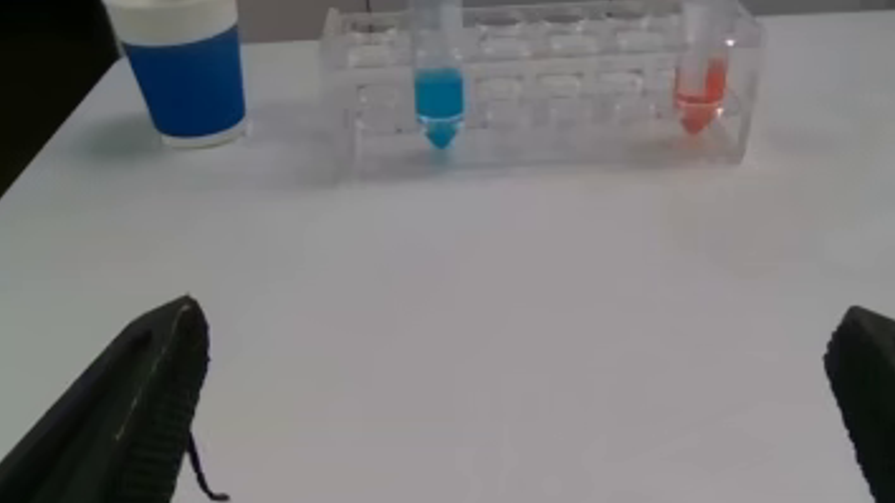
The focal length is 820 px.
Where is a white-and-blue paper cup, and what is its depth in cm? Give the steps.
Location: (170, 6)
Opposite edges: (131, 62), (239, 53)
Size in the image = sqrt((239 - 131)^2 + (62 - 53)^2) = 108 px
Actual size ≈ 6.3 cm
Depth = focal length * actual size / size in the image = 820 * 6.3 / 108 = 47.8 cm
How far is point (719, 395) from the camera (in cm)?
32.5
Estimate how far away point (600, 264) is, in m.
0.398
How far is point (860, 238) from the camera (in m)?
0.404
